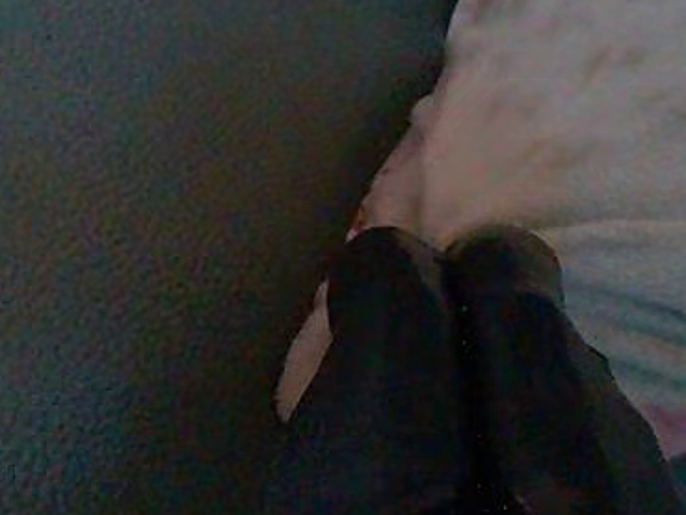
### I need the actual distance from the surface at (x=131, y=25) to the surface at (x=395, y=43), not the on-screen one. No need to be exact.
It's about 2 inches.

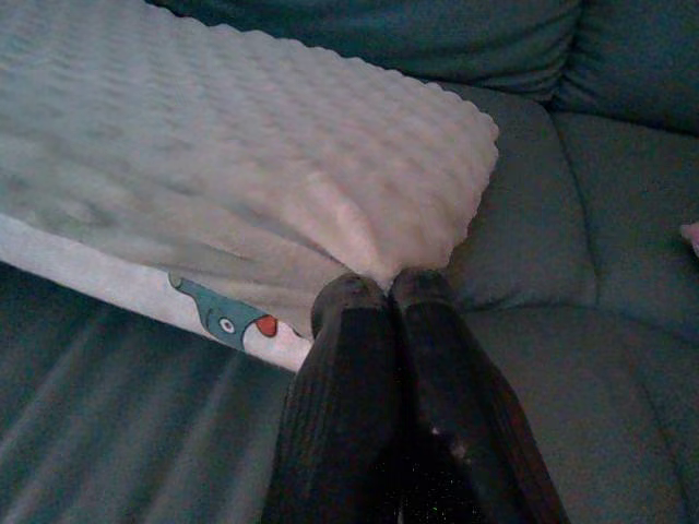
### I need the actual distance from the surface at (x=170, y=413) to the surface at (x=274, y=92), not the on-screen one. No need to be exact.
It's about 6 inches.

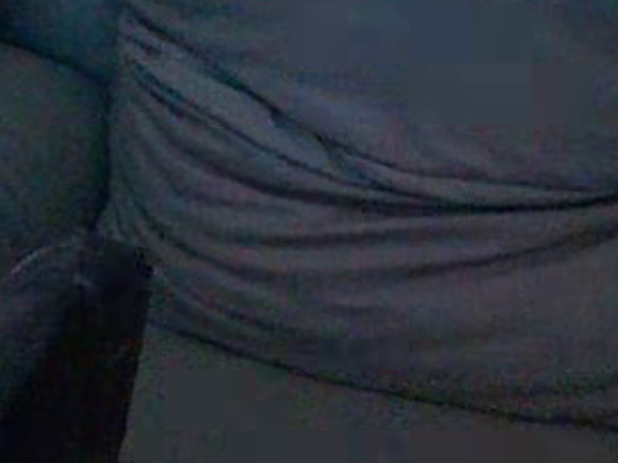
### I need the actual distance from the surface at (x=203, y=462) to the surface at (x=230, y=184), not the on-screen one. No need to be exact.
It's about 7 inches.

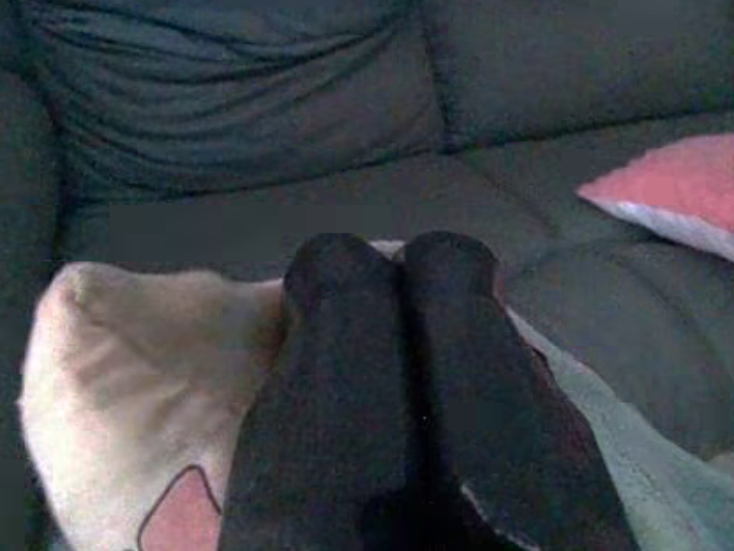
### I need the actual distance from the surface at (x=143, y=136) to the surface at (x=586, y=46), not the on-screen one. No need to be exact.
It's about 24 inches.

